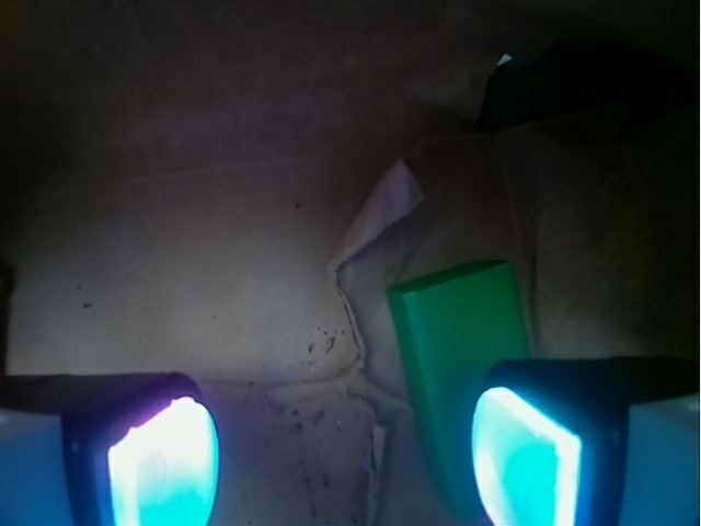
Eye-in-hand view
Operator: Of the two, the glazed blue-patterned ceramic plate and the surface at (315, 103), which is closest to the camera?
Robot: no glazed blue-patterned ceramic plate visible
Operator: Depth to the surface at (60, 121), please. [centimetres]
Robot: 9.9
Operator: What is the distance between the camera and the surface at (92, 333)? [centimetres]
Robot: 9.4
